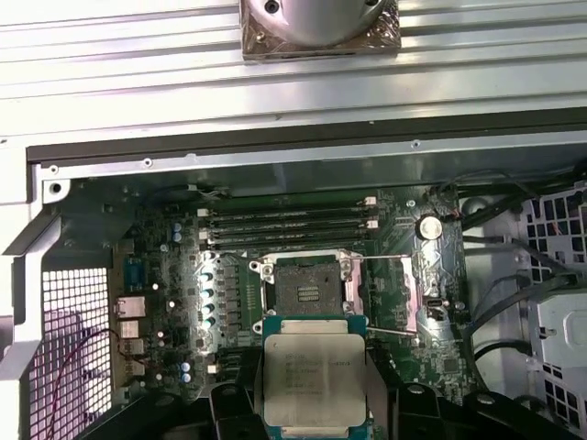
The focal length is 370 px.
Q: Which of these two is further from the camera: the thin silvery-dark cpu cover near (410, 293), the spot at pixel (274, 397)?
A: thin silvery-dark cpu cover near (410, 293)
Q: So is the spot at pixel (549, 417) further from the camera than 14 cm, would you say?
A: yes
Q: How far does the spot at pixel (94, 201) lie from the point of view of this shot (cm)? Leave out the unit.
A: 23.4
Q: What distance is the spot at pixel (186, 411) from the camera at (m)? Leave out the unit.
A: 0.101
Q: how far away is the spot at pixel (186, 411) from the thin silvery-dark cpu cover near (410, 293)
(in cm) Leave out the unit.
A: 26.2
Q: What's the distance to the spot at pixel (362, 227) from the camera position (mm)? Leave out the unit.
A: 327
